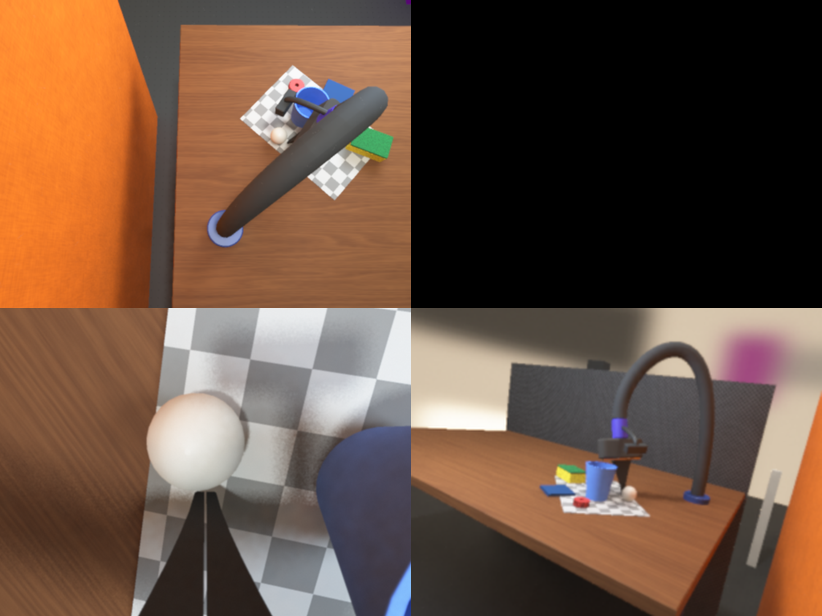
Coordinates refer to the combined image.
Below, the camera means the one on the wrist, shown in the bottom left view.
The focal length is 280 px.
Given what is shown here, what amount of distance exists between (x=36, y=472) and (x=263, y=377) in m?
0.142

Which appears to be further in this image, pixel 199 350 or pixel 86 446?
pixel 86 446

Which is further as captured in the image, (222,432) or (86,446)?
(86,446)

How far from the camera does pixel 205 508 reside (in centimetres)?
16.0

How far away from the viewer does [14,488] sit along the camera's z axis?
17.3 cm

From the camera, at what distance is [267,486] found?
0.153 metres

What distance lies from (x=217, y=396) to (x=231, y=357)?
0.065 feet

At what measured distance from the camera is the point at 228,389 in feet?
0.470

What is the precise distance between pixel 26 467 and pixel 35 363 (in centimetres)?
6.1

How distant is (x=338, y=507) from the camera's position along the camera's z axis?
0.330ft

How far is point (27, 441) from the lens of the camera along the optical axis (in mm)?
165

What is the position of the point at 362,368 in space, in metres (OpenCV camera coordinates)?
(0.075, -0.044, 0.134)

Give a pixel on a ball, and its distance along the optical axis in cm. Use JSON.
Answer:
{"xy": [196, 441], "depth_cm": 10.7}

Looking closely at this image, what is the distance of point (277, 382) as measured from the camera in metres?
0.140

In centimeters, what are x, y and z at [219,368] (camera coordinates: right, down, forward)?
(0.7, -4.7, 14.1)

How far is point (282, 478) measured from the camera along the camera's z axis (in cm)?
15.1

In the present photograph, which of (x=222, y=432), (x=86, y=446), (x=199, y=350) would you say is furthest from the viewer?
(x=86, y=446)

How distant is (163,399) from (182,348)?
2.7 cm
